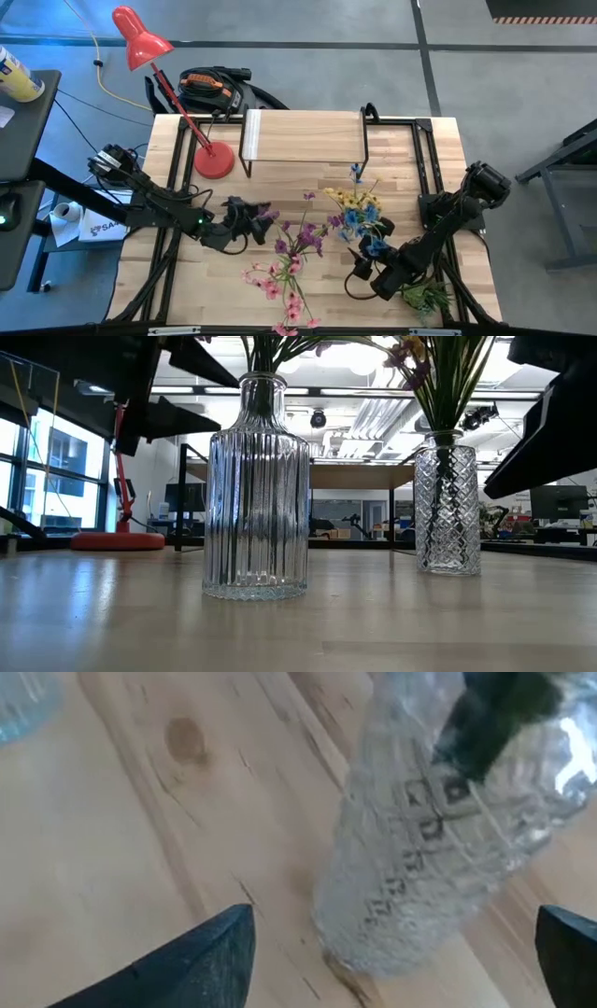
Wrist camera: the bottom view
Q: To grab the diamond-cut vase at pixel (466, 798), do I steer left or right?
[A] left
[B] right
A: B
